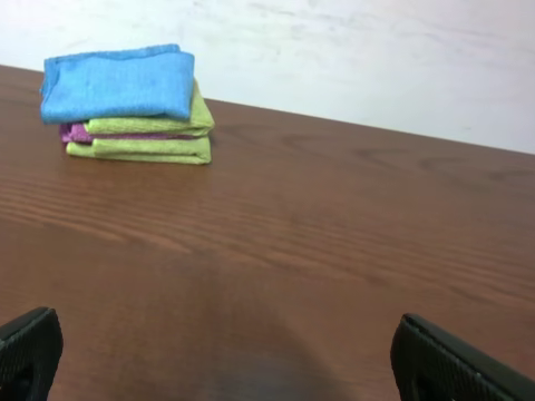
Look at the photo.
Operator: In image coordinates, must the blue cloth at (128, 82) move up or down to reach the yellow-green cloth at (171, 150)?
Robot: down
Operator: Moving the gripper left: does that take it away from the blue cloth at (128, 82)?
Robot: no
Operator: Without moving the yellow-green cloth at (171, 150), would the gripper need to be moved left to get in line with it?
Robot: yes
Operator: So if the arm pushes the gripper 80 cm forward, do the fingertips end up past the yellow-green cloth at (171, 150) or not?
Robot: yes
